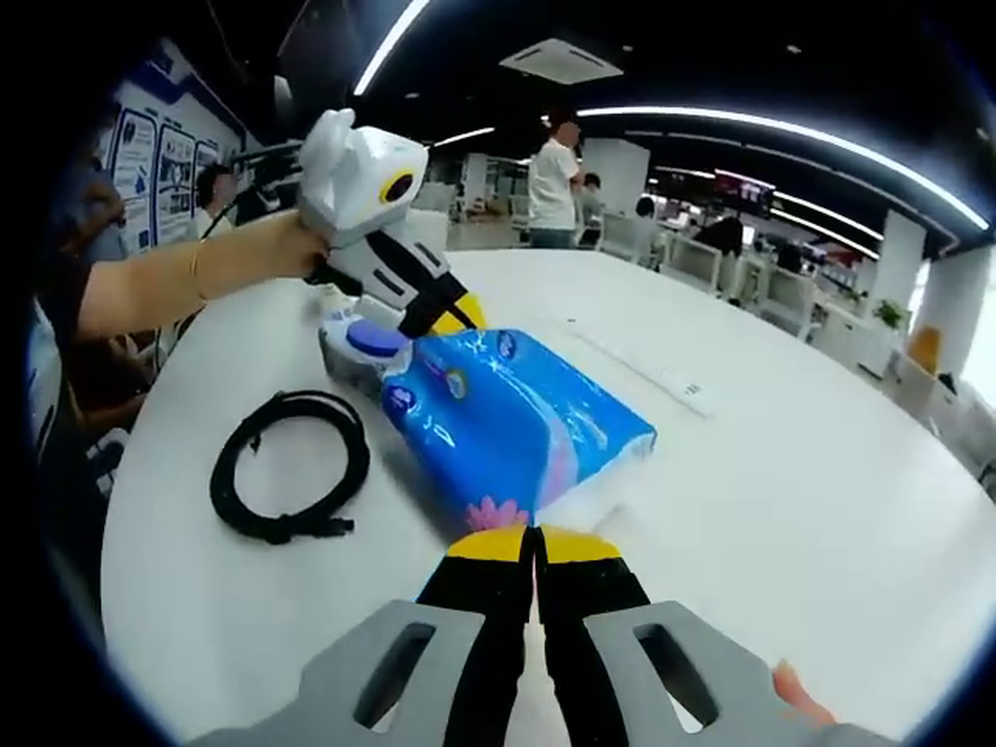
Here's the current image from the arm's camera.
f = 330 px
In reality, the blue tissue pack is 104mm wide.
